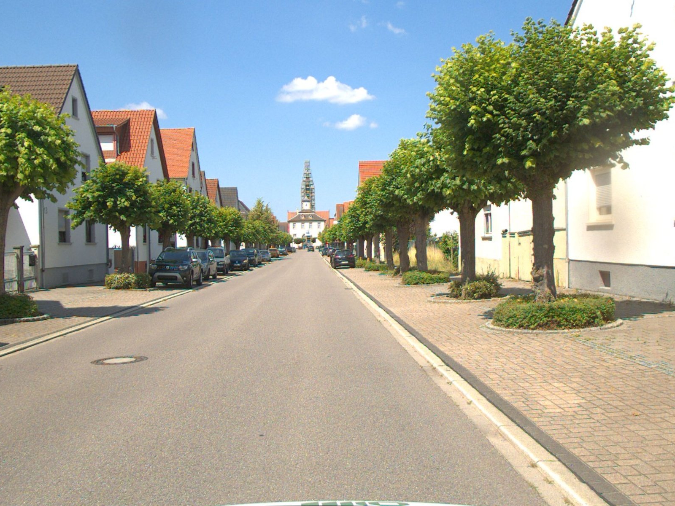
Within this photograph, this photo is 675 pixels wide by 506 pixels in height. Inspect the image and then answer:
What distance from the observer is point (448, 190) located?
1713cm

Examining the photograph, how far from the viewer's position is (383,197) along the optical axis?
82.6 ft

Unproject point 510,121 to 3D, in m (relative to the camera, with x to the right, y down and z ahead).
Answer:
(2.85, -2.07, 11.32)

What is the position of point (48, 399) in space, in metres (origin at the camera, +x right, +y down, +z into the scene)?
(-2.98, 1.44, 6.95)

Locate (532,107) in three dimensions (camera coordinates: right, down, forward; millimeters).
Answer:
(3064, -2182, 10787)

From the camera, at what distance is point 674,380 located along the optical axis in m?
7.26

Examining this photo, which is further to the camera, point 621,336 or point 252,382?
point 621,336

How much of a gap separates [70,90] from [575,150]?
990 inches

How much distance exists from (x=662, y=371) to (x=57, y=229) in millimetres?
25703

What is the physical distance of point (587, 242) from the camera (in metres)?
18.8

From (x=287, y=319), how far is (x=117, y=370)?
243 inches

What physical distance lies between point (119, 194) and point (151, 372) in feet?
62.2

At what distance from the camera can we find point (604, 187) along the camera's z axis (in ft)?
59.1

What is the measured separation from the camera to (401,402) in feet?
22.2

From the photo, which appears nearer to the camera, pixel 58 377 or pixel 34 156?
pixel 58 377

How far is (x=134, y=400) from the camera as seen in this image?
6.74 meters

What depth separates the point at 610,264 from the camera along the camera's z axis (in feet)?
57.3

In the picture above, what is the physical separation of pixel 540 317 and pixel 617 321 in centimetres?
132

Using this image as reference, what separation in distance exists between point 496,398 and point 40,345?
320 inches

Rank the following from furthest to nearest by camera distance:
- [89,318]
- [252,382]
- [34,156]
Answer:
[89,318]
[34,156]
[252,382]

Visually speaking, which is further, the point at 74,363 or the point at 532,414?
the point at 74,363

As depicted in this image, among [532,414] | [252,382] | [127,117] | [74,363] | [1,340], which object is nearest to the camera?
[532,414]

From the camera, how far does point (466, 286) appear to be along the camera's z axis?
18.2 m
